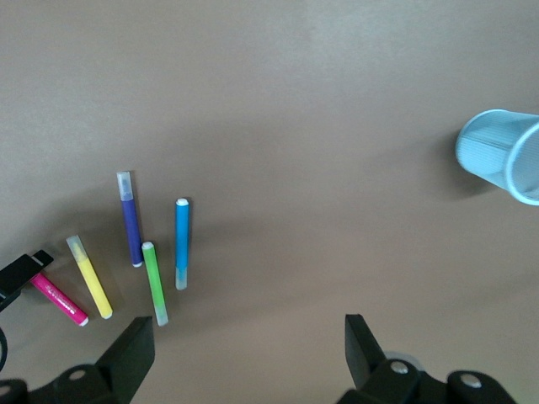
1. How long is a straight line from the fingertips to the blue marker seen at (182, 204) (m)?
0.277
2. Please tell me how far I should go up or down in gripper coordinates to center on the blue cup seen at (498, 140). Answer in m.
up 0.104
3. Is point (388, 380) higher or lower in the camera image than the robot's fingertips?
lower
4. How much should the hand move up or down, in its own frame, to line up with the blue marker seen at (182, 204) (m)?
up 0.029
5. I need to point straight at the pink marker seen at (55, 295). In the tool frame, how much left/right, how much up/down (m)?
left 0.294, down 0.105
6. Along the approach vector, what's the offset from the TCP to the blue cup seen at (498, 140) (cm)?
18.1
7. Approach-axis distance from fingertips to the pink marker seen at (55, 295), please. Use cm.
28.8
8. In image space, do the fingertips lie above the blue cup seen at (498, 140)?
no
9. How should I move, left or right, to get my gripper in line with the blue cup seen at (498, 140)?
right
